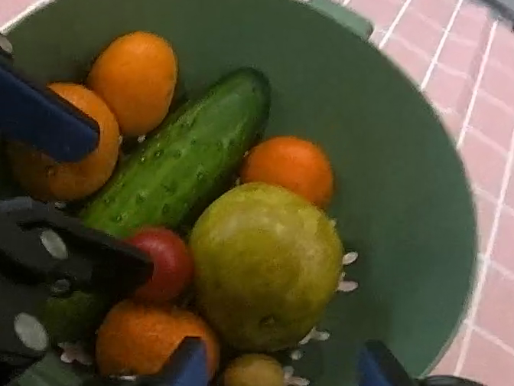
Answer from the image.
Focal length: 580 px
**Question:** Does the big yellow-green fruit at [265, 250] surpass 0.04 metres in width? Return a boolean.
**Answer:** true

**Question:** Given the big yellow-green fruit at [265, 250] and the green bowl at [401, 206], return the one closer to the camera.
**Answer:** big yellow-green fruit

**Question:** Could you work out the distance between the big yellow-green fruit at [265, 250] and the cucumber at [185, 165], in m? Leave out the unit.
**Answer:** 0.055

